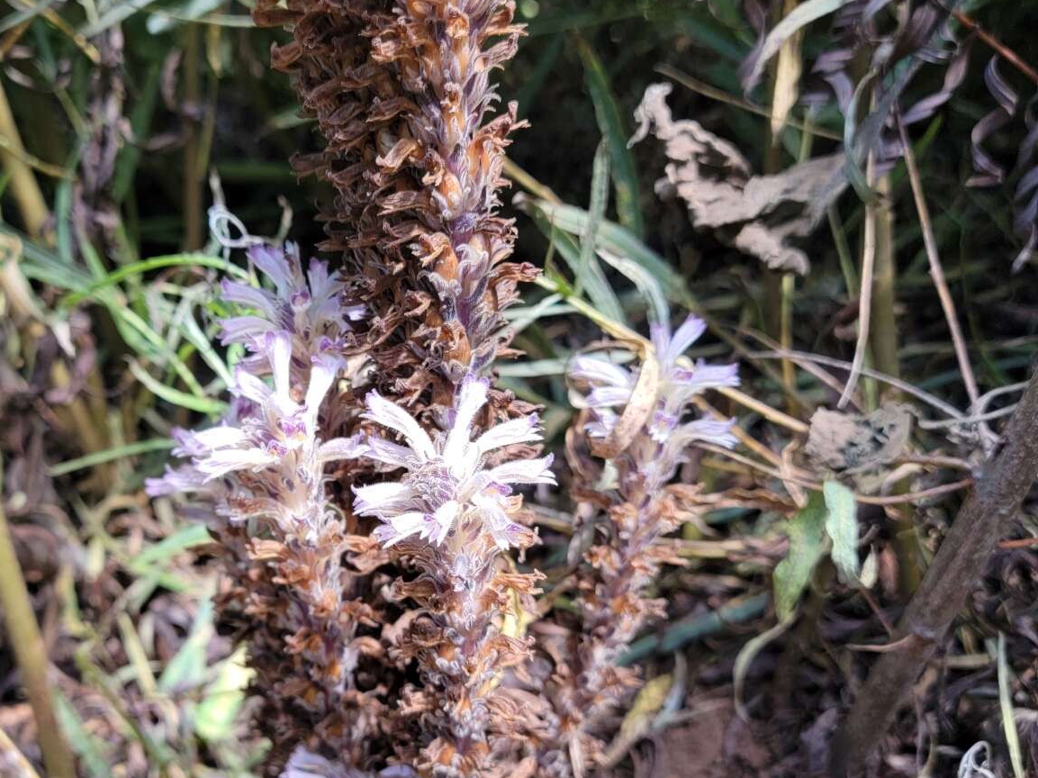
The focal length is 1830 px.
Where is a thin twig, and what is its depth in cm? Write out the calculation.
Position in the image: (939, 271)
Edges: (898, 123), (972, 407)
Size in pixels = √((972 − 898)² + (407 − 123)²) = 293 px
Physical size ≈ 7.9 cm
Depth = focal length × physical size ÷ size in pixels = 1830 × 7.9 ÷ 293 = 49.3 cm
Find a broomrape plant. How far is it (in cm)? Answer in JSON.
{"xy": [401, 384], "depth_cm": 39.0}
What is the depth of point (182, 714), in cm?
58.9
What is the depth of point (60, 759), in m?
0.556
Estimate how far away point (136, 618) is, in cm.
62.2
